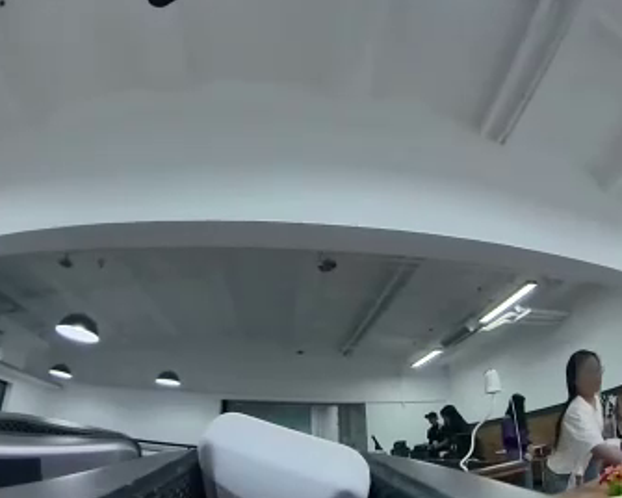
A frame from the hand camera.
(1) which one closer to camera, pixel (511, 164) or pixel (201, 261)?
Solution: pixel (511, 164)
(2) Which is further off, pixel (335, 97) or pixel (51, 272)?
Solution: pixel (51, 272)
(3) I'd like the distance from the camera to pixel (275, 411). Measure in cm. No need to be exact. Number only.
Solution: 687
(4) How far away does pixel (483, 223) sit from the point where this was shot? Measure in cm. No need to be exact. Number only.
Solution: 188
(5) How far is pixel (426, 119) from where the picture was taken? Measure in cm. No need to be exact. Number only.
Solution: 267
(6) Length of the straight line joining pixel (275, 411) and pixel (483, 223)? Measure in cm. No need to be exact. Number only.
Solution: 717
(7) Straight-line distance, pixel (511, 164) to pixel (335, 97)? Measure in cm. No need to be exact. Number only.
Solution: 178
